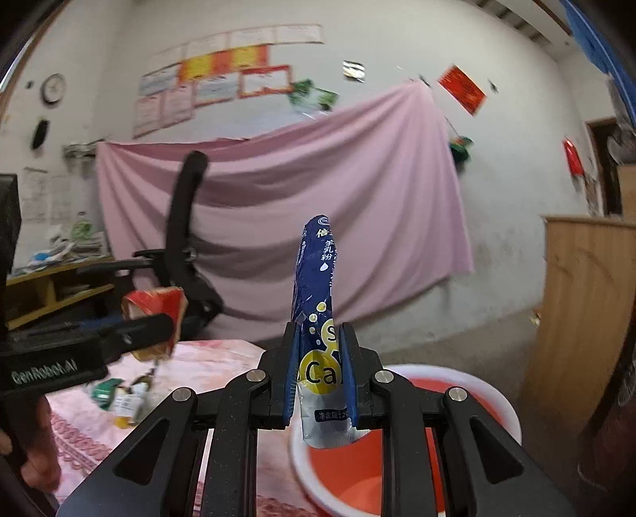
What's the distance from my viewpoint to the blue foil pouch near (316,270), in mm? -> Roughly 127 mm from the viewpoint.
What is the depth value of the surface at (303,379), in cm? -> About 10.2 cm from the camera.
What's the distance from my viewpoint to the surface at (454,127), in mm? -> Somewhere near 1132 mm.
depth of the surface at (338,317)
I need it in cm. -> It's about 114.9 cm away.
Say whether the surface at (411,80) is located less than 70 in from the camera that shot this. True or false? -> true
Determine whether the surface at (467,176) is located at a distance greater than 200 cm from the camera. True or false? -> false
